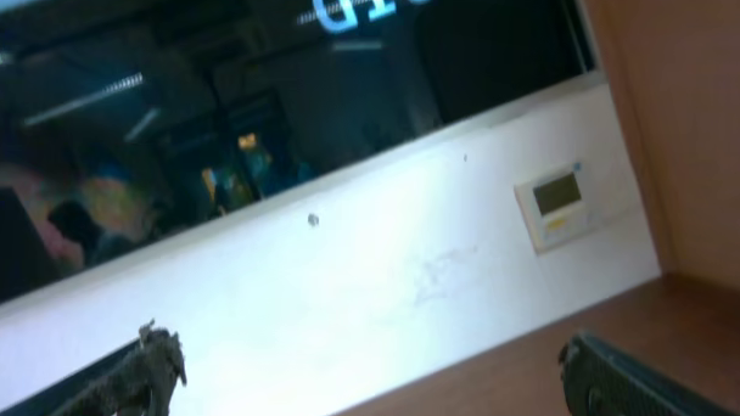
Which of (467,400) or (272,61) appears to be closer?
(467,400)

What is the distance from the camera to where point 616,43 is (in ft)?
2.138

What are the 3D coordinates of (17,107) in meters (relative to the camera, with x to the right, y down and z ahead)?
(-0.562, -0.160, 0.624)

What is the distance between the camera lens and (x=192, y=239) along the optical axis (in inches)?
25.50

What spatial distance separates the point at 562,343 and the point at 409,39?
0.572 m

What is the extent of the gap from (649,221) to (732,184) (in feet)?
0.565

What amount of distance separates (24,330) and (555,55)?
1.015 m

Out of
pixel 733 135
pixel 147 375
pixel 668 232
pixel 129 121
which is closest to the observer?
pixel 147 375

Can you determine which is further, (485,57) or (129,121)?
(485,57)

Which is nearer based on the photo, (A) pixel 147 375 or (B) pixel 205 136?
(A) pixel 147 375

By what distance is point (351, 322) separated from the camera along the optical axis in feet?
2.233

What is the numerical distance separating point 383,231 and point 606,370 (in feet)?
1.959

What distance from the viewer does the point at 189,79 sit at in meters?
0.646

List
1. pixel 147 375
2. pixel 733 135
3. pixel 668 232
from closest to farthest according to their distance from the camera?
pixel 147 375
pixel 733 135
pixel 668 232

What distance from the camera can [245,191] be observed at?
670 millimetres

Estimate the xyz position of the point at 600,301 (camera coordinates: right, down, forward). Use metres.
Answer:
(0.422, 0.170, 0.717)

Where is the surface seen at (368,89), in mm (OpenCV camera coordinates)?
(-3, -205, 679)

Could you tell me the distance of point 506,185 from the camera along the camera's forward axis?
27.00 inches

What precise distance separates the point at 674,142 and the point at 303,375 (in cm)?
71.8

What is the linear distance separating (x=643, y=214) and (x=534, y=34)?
384 millimetres

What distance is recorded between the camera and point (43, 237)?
0.647 m

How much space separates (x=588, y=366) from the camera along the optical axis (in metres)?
0.083

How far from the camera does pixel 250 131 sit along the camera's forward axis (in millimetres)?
664
